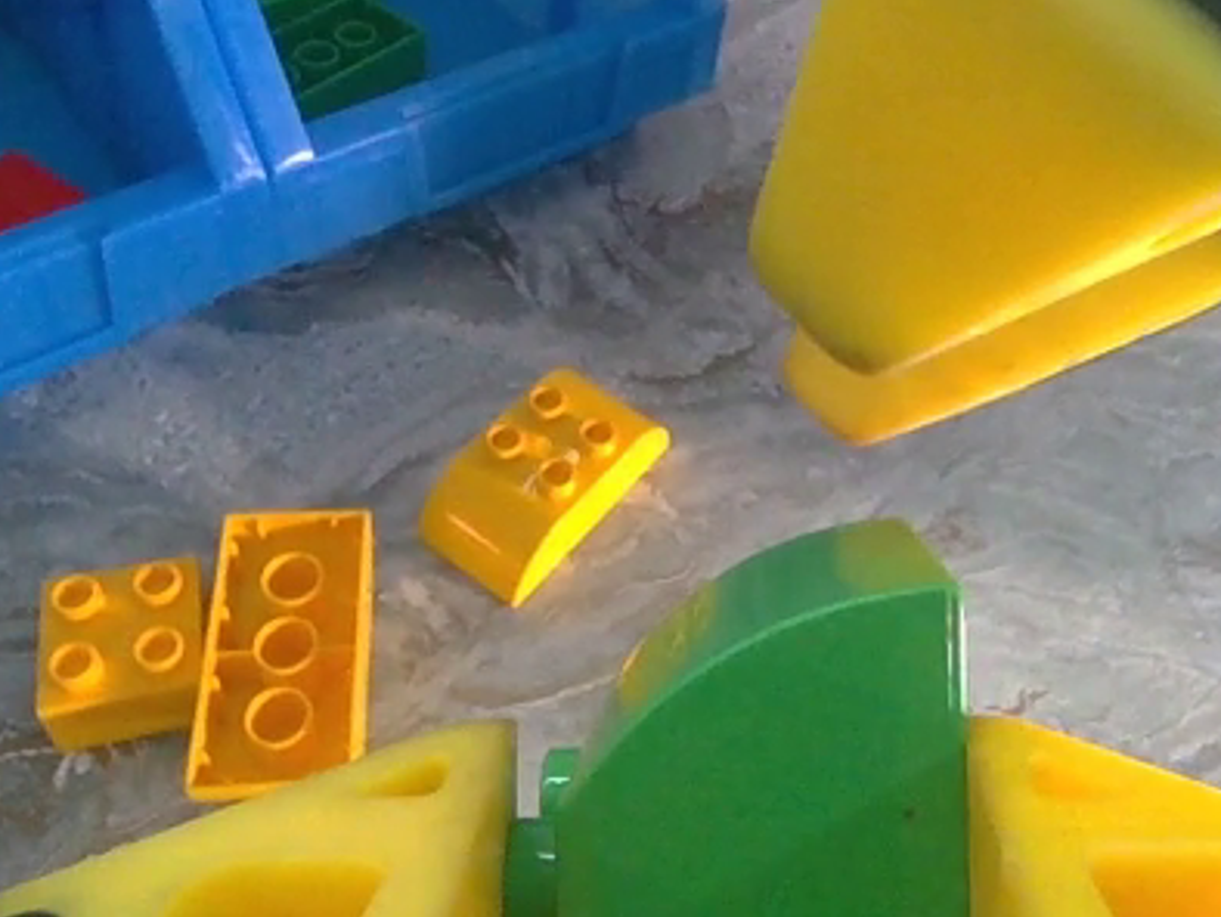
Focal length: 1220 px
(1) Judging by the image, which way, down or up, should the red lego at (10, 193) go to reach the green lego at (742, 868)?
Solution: down
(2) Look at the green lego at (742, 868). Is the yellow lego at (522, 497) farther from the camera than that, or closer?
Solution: farther
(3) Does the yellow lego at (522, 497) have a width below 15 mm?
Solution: Nope.
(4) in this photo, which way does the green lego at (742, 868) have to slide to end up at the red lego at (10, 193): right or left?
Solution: left
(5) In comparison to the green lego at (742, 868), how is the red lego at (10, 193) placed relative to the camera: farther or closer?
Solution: farther
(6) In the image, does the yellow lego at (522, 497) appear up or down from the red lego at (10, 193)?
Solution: down
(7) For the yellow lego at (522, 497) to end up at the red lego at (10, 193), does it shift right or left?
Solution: left
